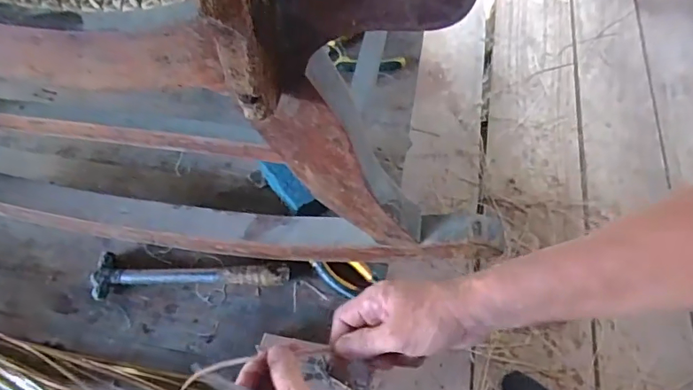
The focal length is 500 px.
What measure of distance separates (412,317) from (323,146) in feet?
0.52

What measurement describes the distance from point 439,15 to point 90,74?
0.921 ft

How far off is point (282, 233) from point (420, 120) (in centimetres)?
107.2

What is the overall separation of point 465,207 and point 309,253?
93.8 centimetres

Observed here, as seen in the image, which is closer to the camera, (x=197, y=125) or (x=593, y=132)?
(x=197, y=125)

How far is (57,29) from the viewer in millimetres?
371

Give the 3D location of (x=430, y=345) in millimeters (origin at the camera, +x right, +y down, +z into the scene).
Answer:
(67, 121, 403)

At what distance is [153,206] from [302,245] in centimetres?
20.4

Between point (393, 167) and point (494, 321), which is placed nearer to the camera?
point (494, 321)

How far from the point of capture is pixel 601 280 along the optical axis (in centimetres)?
37.1

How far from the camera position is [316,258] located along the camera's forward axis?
0.59 m

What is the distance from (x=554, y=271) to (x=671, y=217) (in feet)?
0.29

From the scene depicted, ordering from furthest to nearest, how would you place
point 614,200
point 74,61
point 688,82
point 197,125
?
point 688,82 → point 614,200 → point 197,125 → point 74,61

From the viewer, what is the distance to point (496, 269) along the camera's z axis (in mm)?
401

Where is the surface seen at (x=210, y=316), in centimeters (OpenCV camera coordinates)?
(-16.2, 14.5, 59.5)

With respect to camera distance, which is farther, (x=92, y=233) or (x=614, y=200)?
(x=614, y=200)

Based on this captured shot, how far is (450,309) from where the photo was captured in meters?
0.40

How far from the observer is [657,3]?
1859 mm

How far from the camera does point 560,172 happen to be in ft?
4.92

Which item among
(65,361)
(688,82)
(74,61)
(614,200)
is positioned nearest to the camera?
(74,61)

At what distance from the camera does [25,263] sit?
24.92 inches

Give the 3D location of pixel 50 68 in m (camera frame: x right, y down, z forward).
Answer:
(-0.239, -0.102, 0.405)

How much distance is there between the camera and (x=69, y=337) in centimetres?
57.8
